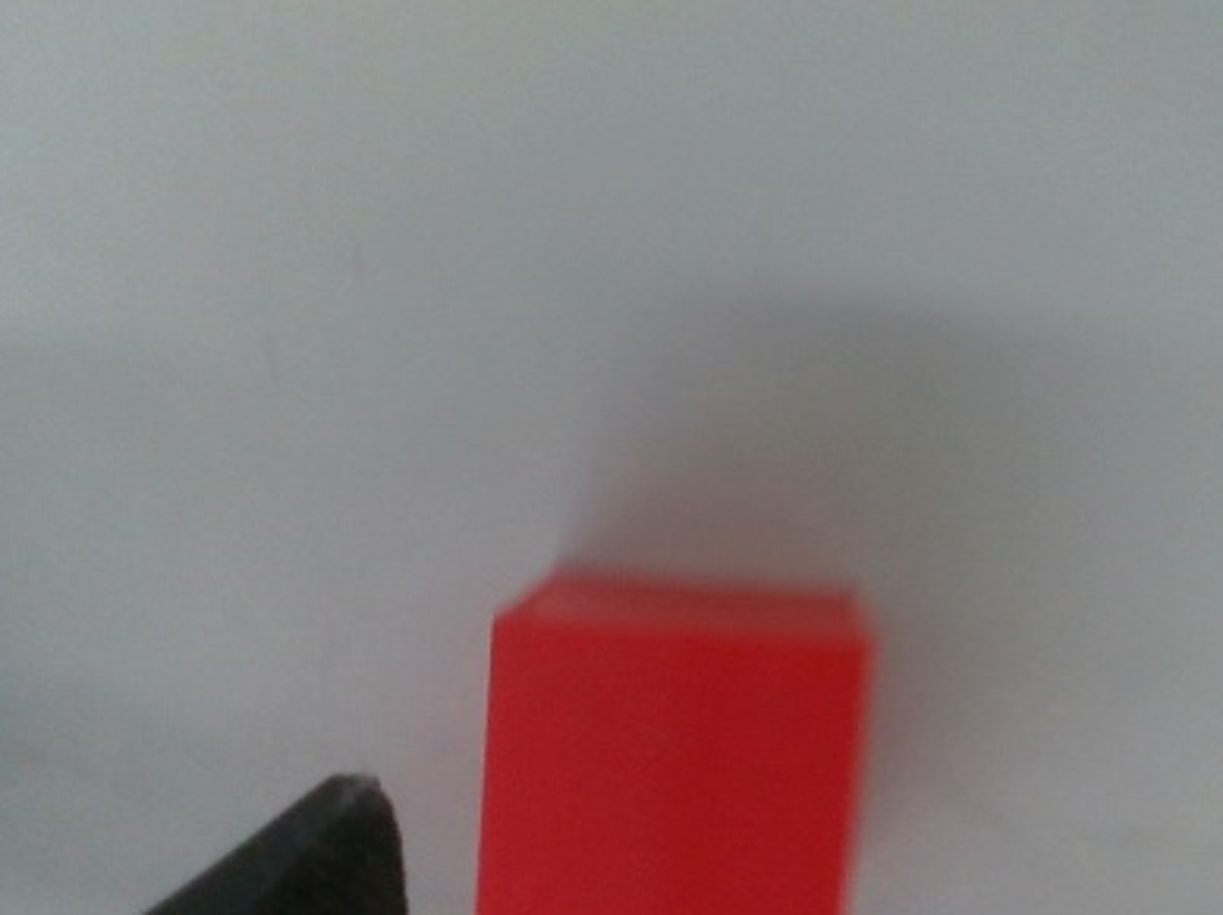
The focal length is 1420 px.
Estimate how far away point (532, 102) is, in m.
0.227
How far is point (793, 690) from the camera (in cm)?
16.8
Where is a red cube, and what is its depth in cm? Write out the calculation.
Position in the image: (677, 709)
Edges: (486, 779), (853, 804)
Apparent size = √((853 − 486)² + (804 − 779)²) = 368 px
True size ≈ 4.4 cm
Depth = focal length × true size ÷ apparent size = 1420 × 4.4 ÷ 368 = 17.0 cm
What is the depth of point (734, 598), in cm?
22.6
